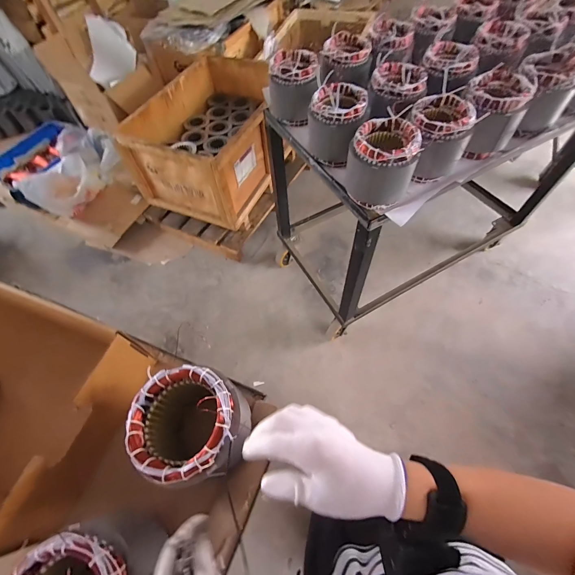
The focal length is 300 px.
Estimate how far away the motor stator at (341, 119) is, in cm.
79.2
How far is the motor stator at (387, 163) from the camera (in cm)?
70.3
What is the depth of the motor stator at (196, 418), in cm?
44.7
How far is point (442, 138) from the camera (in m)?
0.688
